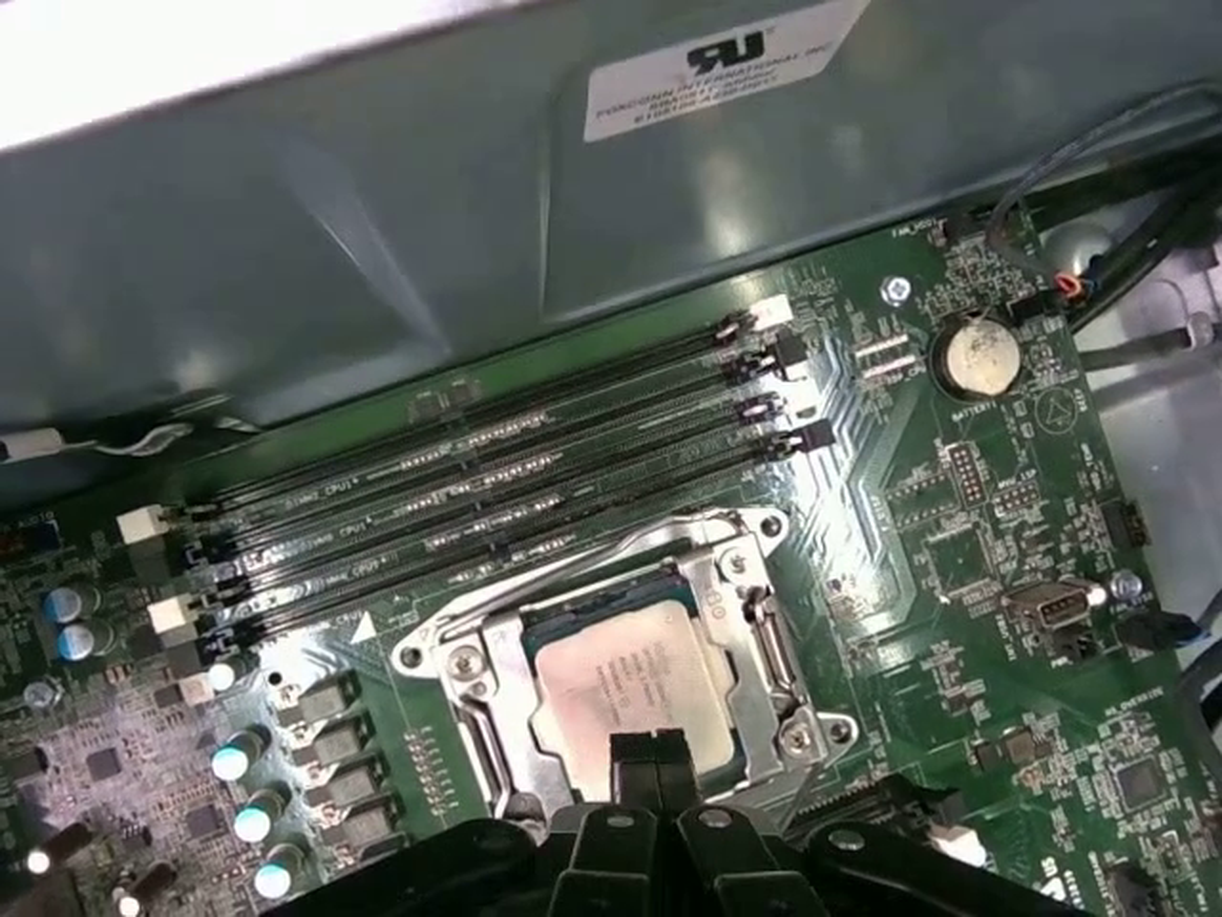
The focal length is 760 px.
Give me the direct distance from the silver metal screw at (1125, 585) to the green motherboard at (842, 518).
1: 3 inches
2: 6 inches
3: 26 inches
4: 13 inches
1
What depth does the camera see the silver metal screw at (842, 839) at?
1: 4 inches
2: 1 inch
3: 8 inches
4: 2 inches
1
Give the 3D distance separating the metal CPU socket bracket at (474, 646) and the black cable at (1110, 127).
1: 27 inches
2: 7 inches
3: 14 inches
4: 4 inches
2
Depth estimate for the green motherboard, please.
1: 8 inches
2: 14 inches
1
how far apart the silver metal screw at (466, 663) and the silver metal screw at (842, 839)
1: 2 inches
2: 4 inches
2
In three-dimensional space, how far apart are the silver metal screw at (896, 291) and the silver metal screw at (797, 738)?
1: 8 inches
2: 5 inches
2
